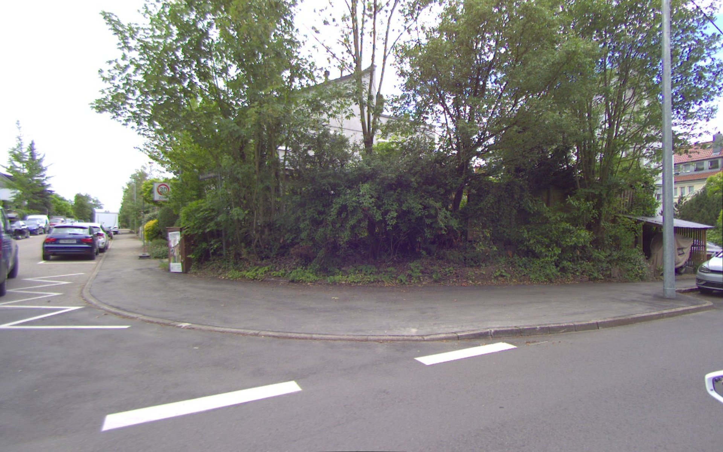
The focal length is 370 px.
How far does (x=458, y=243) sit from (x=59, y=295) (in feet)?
32.3

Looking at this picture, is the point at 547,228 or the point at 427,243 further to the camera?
the point at 547,228

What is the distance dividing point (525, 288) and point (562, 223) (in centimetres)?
308

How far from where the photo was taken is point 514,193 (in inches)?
470

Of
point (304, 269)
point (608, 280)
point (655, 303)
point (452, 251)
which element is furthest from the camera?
point (608, 280)

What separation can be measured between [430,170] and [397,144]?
123 centimetres

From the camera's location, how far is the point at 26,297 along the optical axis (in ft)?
24.4

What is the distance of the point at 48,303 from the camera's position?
693 cm

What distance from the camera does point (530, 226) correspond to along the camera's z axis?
445 inches

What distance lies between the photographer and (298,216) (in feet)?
31.1

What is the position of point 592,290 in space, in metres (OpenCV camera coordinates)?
(5.40, 1.42, 8.79)

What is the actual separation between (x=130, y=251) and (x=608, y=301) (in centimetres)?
1973

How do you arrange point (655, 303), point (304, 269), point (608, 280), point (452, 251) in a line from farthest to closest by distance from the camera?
point (608, 280)
point (452, 251)
point (304, 269)
point (655, 303)

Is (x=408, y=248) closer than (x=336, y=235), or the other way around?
(x=336, y=235)

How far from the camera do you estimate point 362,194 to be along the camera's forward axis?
8401 millimetres

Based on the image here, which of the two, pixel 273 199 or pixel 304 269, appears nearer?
pixel 304 269

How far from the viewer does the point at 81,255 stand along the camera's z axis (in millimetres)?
16079

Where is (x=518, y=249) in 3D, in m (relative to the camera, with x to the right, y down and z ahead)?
(4.71, 0.59, 11.32)

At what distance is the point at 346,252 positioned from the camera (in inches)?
408

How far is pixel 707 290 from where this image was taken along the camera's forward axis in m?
10.3

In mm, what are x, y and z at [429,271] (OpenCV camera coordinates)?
(1689, 1069, 9641)

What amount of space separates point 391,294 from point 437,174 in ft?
12.3

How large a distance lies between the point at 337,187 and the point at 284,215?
1.90m
